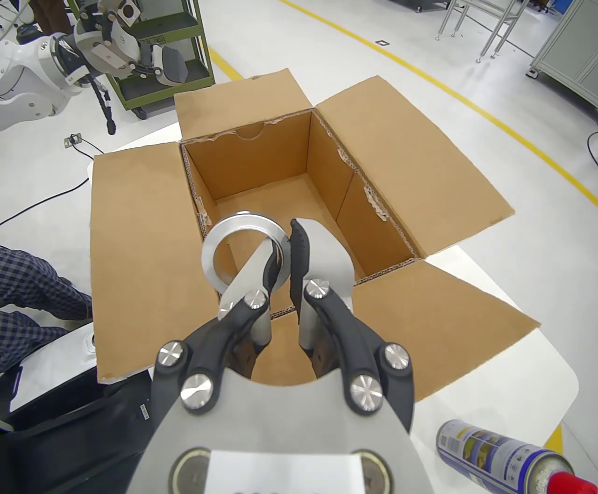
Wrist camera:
Check which of pixel (214, 56) and pixel (267, 96) is farther from the camera.
A) pixel (267, 96) B) pixel (214, 56)
B)
Is pixel (509, 268) nearer to the camera than pixel (133, 180), or the other way round?
A) pixel (133, 180) B) pixel (509, 268)
A)
Report the point-to-point distance between pixel (214, 56) and pixel (509, 268).
A) 268.4 centimetres B) 128.7 centimetres
A)
Find the depth of pixel (387, 107).
A) 33.3 centimetres B) 18.0 centimetres
A)
Less than 100 centimetres between the lens and pixel (314, 12)?
A) No B) Yes
A)
Pixel (44, 245) — depth?
A) 104.3 centimetres B) 187.6 centimetres
A)
How far is it from pixel (133, 180) over to pixel (44, 245)?
A) 125.0 centimetres B) 84.2 centimetres
A)
